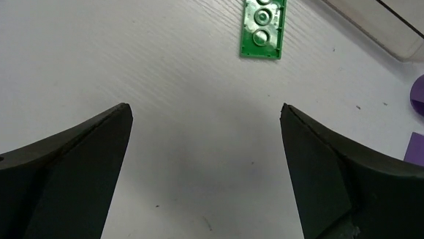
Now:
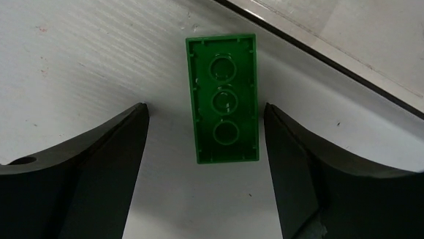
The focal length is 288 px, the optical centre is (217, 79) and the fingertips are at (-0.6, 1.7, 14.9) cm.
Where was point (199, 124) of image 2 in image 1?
[244, 29]
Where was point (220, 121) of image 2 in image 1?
[258, 29]
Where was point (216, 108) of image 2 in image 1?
[257, 20]
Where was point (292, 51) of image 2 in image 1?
out of view
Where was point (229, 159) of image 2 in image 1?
[260, 54]
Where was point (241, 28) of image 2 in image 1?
out of view
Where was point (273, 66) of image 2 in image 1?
[296, 3]
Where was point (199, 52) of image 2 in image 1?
out of view
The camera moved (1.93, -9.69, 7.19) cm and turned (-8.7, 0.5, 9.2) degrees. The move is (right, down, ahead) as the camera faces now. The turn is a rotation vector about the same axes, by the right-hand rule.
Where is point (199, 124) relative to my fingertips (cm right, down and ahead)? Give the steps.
Same point in image 1: (244, 29)
Lens distortion: small
Corrected for the turn = (244, 29) rotated by (8.7, -0.5, -9.2) degrees = (230, -21)
Shift in y = -21 − 124 = -145 px
Pixels from centre = -21 − 79 = -100 px
Depth = (focal length × move down − pixels from centre × move ahead) / shift = (288 × (-9.69) − (-100) × 7.19) / (-145) = (-2790.72 − (-719)) / (-145) = -2071.72 / (-145) = 14.3 cm
Right of the camera = (x − centre x) × depth / focal length = (199 − 217) × 14.3 / 288 = -0.9 cm
Down from the camera = (y − centre y) × depth / focal length = (124 − 79) × 14.3 / 288 = 2.2 cm
Offset = (right, down, depth) − fingertips = (-0.9, 2.2, 14.3) − (-0.6, 1.7, 14.9) = (-0.3, 0.5, -0.6) cm
Between the fingers? yes
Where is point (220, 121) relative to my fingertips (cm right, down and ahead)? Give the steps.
Same point in image 1: (258, 29)
Lens distortion: small
Corrected for the turn = (258, 29) rotated by (8.7, -0.5, -9.2) degrees = (245, -23)
Shift in y = -23 − 121 = -144 px
Pixels from centre = -23 − 79 = -102 px
Depth = (focal length × move down − pixels from centre × move ahead) / shift = (288 × (-9.69) − (-102) × 7.19) / (-144) = (-2790.72 − (-733.38)) / (-144) = -2057.34 / (-144) = 14.3 cm
Right of the camera = (x − centre x) × depth / focal length = (220 − 217) × 14.3 / 288 = 0.1 cm
Down from the camera = (y − centre y) × depth / focal length = (121 − 79) × 14.3 / 288 = 2.1 cm
Offset = (right, down, depth) − fingertips = (0.1, 2.1, 14.3) − (-0.6, 1.7, 14.9) = (0.7, 0.4, -0.6) cm
Between the fingers? yes
